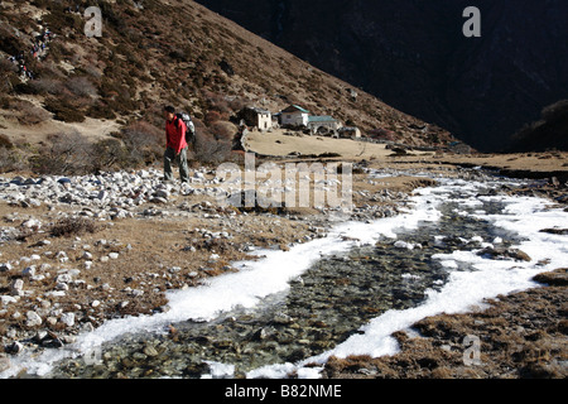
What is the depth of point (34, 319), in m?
4.289
